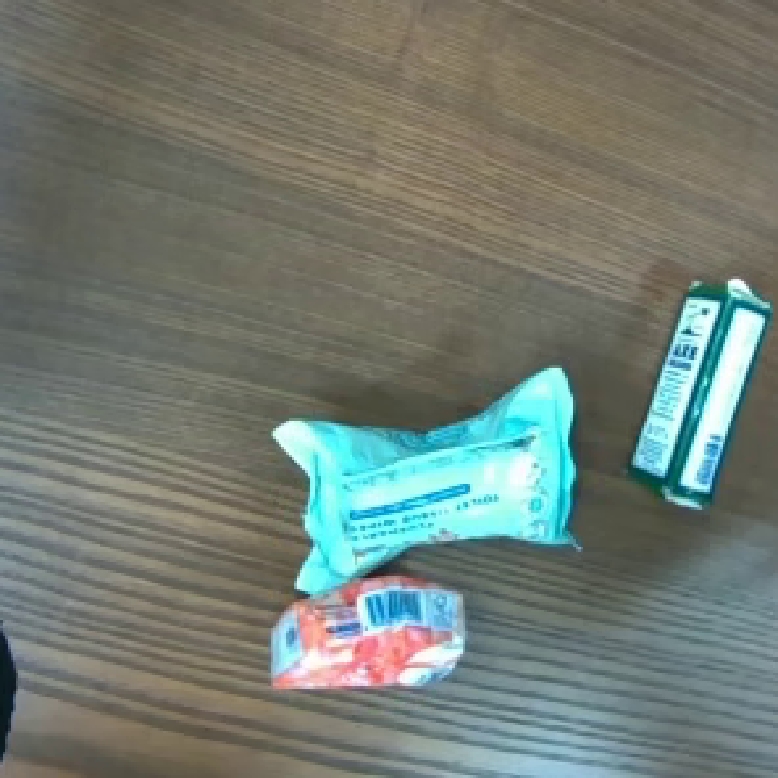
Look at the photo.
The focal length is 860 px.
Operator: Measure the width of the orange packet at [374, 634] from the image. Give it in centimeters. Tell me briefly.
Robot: Width-wise, the orange packet at [374, 634] comes in at 4.0 cm.
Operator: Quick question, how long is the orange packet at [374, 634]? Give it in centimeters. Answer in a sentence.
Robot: The true length of the orange packet at [374, 634], not its pixel size, is 7.4 cm.
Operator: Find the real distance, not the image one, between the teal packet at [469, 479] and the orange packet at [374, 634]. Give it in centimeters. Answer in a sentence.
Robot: The real-world distance between the teal packet at [469, 479] and the orange packet at [374, 634] is approximately 7.0 cm.
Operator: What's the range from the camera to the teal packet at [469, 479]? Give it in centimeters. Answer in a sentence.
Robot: From the viewpoint of this photo, the teal packet at [469, 479] is 33.6 cm away.
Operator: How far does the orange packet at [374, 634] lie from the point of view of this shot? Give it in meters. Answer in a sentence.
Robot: The orange packet at [374, 634] is at a depth of 0.330 m.
